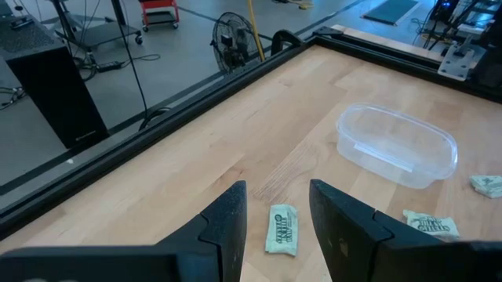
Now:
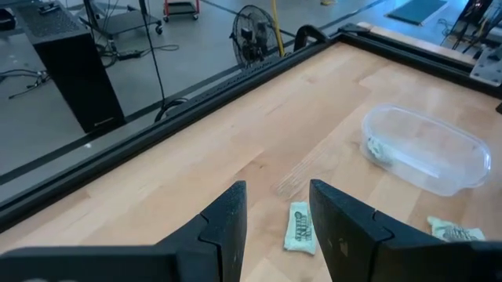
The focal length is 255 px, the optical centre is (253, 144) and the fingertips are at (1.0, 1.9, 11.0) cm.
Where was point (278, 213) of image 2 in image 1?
[259, 216]
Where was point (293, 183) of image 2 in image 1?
[273, 186]
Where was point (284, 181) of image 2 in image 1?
[264, 184]
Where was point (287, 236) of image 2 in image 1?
[268, 238]
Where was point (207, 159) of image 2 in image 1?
[188, 167]
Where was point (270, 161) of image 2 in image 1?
[250, 166]
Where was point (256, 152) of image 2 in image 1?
[236, 158]
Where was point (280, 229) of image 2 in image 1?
[261, 232]
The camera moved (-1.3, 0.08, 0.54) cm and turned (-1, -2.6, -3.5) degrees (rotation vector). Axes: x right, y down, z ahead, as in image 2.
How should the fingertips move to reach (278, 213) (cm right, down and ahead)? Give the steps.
Match in image 1: (259, 216)
Lens distortion: small
With the camera's turn undone = (259, 216) rotated by (1, 2.6, 3.5) degrees = (266, 212)
Disparity in x = 266 - 278 = -12 px
Pixels from centre = 266 - 253 = 13 px
Depth = (focal length × move right - pixels from centre × move ahead) / disparity = (255 × (-1.3) - 13 × 0.54) / (-12) = (-331.5 - 7.02) / (-12) = -338.52 / (-12) = 28.2 cm
Right of the camera = (x - centre x) × depth / focal length = (278 - 253) × 28.2 / 255 = 2.8 cm
Down from the camera = (y - centre y) × depth / focal length = (213 - 144) × 28.2 / 255 = 7.6 cm
From the fingertips = (right, down, depth) - fingertips = (2.8, 7.6, 28.2) - (1.0, 1.9, 11.0) = (1.8, 5.7, 17.2) cm
If I closed now, would that point be between the fingertips? no
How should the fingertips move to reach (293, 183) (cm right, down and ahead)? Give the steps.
Match in image 1: (273, 186)
Lens distortion: small
With the camera's turn undone = (273, 186) rotated by (1, 2.6, 3.5) degrees = (282, 183)
Disparity in x = 282 - 293 = -11 px
Pixels from centre = 282 - 253 = 29 px
Depth = (focal length × move right - pixels from centre × move ahead) / disparity = (255 × (-1.3) - 29 × 0.54) / (-11) = (-331.5 - 15.66) / (-11) = -347.16 / (-11) = 31.6 cm
Right of the camera = (x - centre x) × depth / focal length = (293 - 253) × 31.6 / 255 = 5.0 cm
Down from the camera = (y - centre y) × depth / focal length = (183 - 144) × 31.6 / 255 = 4.8 cm
From the fingertips = (right, down, depth) - fingertips = (5.0, 4.8, 31.6) - (1.0, 1.9, 11.0) = (4.0, 2.9, 20.6) cm
If I closed now, would that point be between the fingertips? no
